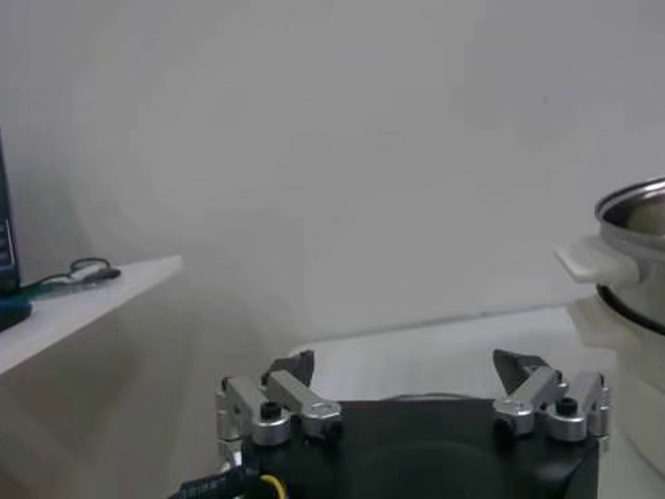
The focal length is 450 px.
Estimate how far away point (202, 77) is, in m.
0.682
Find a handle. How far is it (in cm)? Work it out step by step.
Location: (596, 263)
Edges: (556, 255), (637, 265)
Size in the image = sqrt((637 - 556)^2 + (265 - 255)^2) = 82 px
Real size ≈ 6.8 cm
Distance from the camera = focal length * real size / size in the image = 450 * 6.8 / 82 = 37.3 cm
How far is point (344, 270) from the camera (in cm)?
74.2
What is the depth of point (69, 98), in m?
0.709
